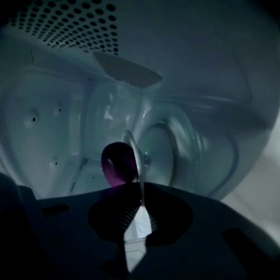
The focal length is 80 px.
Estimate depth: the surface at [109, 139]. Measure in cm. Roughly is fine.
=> 26
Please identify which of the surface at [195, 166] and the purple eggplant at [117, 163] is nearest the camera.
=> surface at [195, 166]
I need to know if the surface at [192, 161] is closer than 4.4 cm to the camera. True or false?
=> False.
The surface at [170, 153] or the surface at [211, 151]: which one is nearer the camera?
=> surface at [211, 151]
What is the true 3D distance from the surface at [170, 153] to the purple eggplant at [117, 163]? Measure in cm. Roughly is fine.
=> 8
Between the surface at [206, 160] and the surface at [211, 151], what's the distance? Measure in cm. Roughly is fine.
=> 1
